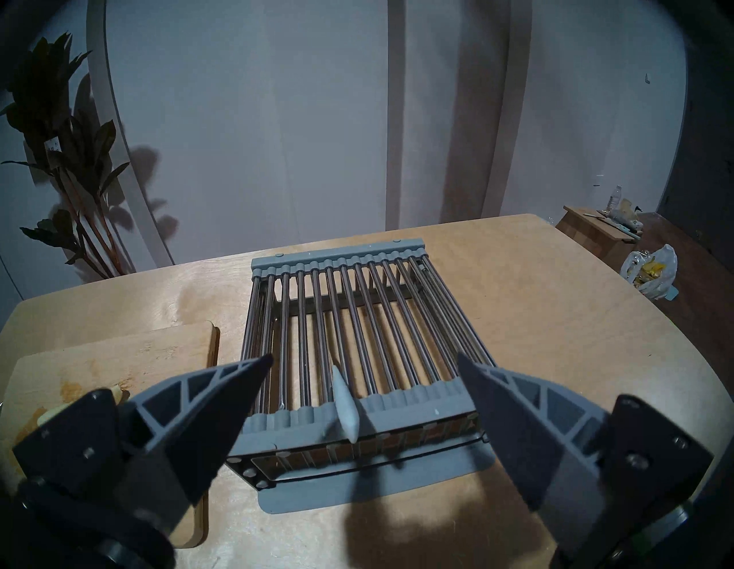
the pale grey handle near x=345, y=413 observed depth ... 0.144 m
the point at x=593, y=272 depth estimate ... 0.442 m
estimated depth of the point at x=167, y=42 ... 0.966 m
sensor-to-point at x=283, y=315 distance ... 0.268 m
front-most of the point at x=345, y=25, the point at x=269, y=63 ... The point at x=345, y=25
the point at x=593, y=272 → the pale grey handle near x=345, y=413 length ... 0.516 m
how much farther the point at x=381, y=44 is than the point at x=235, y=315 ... 0.704 m
